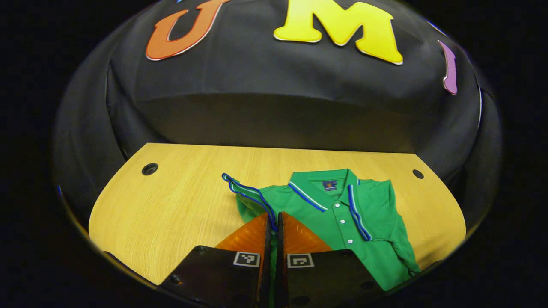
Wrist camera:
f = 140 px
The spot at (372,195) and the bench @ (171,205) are 41 cm apart.
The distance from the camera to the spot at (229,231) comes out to 18 cm.
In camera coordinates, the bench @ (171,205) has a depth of 19 cm.
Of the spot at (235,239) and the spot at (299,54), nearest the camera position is the spot at (235,239).
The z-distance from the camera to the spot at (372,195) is 23 cm.
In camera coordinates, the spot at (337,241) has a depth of 16 cm.
